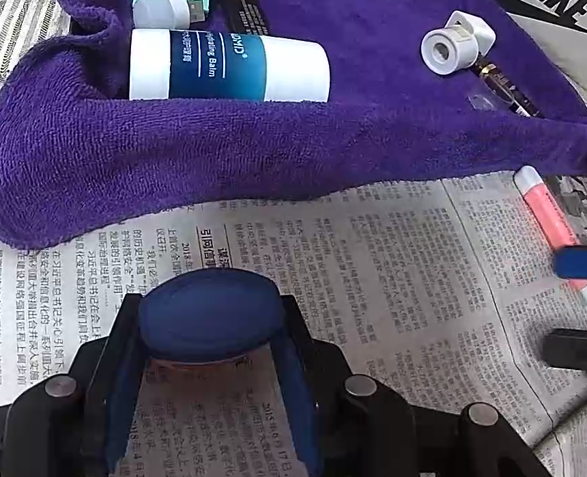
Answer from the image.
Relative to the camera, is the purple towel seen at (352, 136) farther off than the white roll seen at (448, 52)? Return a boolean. false
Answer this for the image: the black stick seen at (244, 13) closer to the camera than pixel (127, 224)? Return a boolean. false
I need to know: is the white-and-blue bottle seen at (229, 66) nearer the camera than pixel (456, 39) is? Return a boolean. true
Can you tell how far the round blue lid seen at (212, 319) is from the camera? 96 mm
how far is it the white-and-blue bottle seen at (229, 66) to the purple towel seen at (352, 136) 50 mm
